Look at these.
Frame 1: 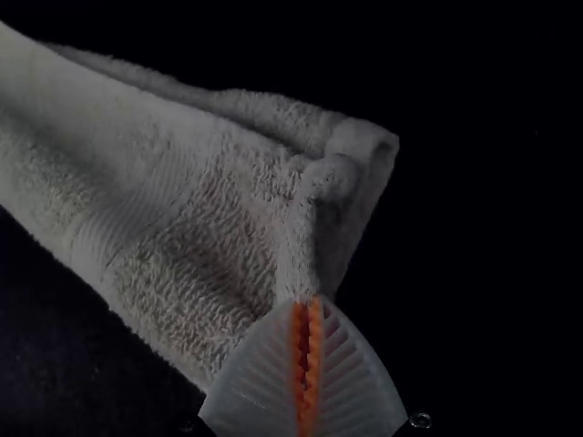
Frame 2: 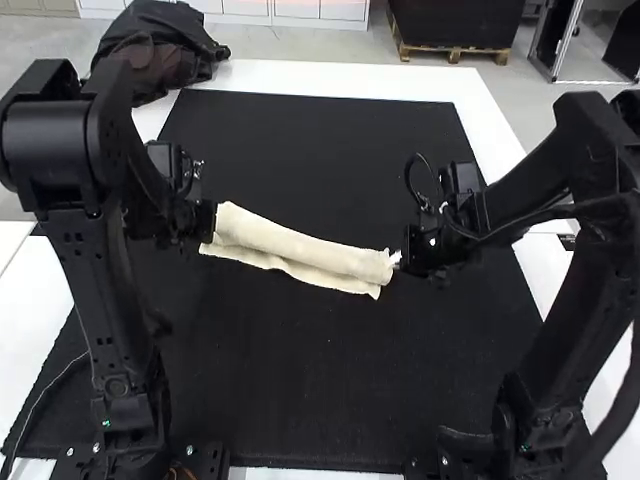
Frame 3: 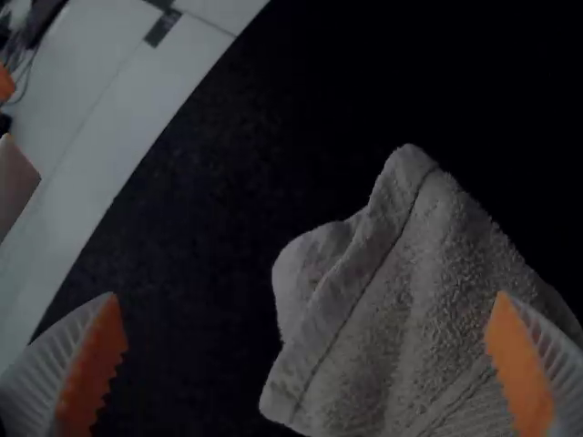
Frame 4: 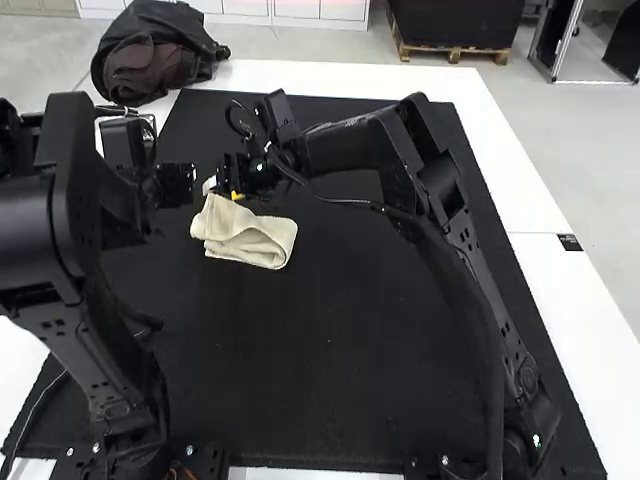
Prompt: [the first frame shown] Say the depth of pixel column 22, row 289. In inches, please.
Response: 9.7 inches

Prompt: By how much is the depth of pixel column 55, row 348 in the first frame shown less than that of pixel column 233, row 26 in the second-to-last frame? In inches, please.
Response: 6.6 inches

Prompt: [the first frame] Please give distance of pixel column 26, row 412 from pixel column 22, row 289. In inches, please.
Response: 3.0 inches

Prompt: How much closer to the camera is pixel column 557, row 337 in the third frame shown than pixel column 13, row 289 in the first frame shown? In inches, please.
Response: 6.1 inches

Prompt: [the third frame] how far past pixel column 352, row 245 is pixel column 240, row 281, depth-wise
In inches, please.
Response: 4.7 inches

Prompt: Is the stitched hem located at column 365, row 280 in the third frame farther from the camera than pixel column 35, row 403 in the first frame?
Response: No

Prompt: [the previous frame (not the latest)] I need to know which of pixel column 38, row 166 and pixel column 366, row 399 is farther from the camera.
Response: Pixel column 38, row 166

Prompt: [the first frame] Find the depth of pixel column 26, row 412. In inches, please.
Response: 9.4 inches

